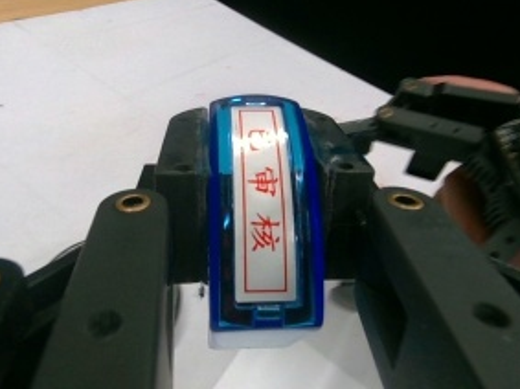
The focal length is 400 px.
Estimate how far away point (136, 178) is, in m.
0.273
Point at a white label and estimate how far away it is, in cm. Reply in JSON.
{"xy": [263, 235], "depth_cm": 8.7}
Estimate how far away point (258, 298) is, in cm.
8.7
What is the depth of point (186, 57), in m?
0.421
